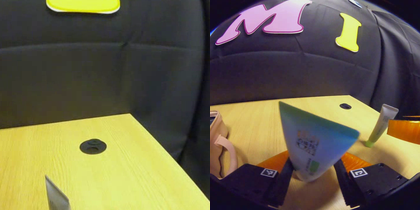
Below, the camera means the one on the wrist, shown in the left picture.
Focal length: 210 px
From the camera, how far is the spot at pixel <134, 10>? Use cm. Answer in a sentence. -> Looking through the camera, the spot at pixel <134, 10> is about 43 centimeters away.
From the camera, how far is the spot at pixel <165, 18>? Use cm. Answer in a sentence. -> Looking through the camera, the spot at pixel <165, 18> is about 46 centimeters away.
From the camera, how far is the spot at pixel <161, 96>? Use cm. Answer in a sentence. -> Looking through the camera, the spot at pixel <161, 96> is about 56 centimeters away.
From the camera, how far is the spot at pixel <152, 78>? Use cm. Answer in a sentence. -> Looking through the camera, the spot at pixel <152, 78> is about 52 centimeters away.
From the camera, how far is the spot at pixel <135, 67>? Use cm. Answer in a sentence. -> Looking through the camera, the spot at pixel <135, 67> is about 49 centimeters away.
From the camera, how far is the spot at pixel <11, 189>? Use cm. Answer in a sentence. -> Looking through the camera, the spot at pixel <11, 189> is about 26 centimeters away.
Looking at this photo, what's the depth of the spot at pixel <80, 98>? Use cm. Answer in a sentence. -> The z-distance from the camera to the spot at pixel <80, 98> is 48 centimeters.
